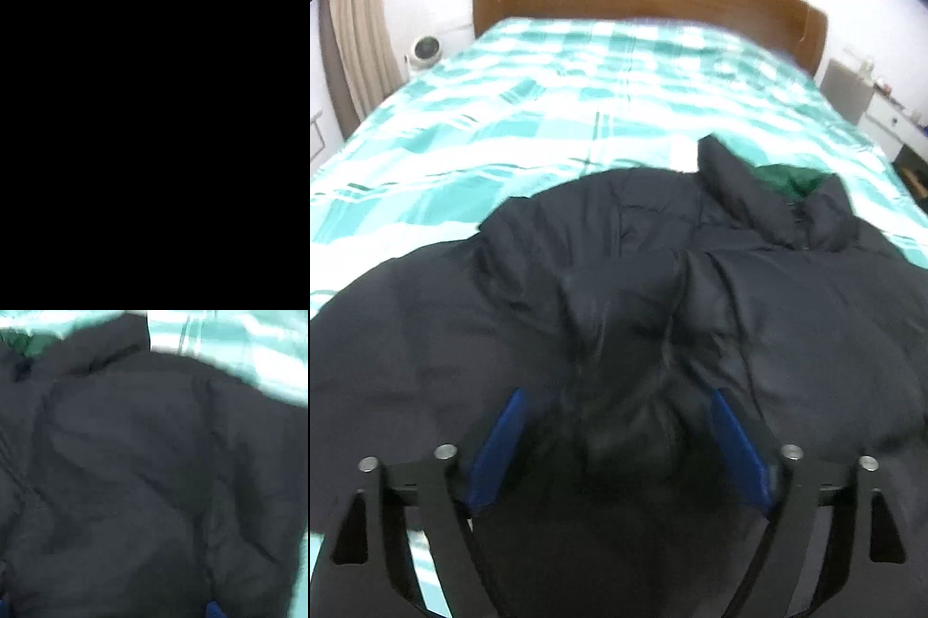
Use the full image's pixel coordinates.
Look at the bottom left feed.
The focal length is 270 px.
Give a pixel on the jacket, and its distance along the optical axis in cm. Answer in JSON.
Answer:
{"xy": [131, 463], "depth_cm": 14.1}

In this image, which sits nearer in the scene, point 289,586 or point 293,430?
point 289,586

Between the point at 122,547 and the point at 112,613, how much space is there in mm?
28

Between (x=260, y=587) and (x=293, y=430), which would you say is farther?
(x=293, y=430)

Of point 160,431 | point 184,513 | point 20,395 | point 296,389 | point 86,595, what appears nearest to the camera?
point 86,595

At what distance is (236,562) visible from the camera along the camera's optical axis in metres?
0.112

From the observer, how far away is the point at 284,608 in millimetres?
105

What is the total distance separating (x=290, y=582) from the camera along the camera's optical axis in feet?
0.363

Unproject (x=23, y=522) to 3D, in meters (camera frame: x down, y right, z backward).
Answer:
(0.028, -0.066, -0.122)

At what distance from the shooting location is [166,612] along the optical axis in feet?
0.311

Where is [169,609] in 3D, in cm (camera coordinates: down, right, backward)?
(5.7, 0.8, -9.6)

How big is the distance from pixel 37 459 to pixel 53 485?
0.025 meters

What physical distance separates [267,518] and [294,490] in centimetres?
2.8

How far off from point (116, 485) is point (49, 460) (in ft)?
0.147

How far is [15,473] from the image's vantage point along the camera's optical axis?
0.478 ft

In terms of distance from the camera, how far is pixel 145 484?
5.21 inches

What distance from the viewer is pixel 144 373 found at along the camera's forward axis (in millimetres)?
197

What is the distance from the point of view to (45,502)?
0.425 ft
